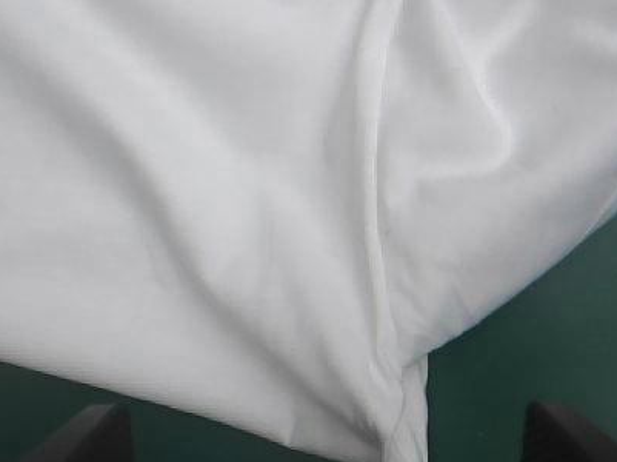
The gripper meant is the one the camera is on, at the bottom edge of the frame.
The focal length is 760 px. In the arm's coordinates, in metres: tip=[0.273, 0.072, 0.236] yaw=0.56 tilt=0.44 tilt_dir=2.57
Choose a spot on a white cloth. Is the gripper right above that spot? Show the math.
White cloth: pixel (208, 170)
Where the gripper would land: (400, 362)
Error right in the image ≈ -0.073 m
Error up in the image ≈ 0.070 m
Image right, in the arm's axes = (cos(yaw), sin(yaw)) = (cos(0.56), sin(0.56)) = (0.847, 0.531)
Image up, in the arm's axes = (-sin(yaw), cos(yaw)) = (-0.531, 0.847)
Move = error right × image right + error up × image up = -0.073 × (0.847, 0.531) + 0.070 × (-0.531, 0.847) = (-0.099, 0.021) m
Goal = tip + move = (0.273, 0.072) + (-0.099, 0.021) = (0.174, 0.093) m
Length of the move = √((-0.099)² + 0.021²) = 0.101 m
Lined up (within 0.02 m)? 0.101 ≥ 0.02, so no
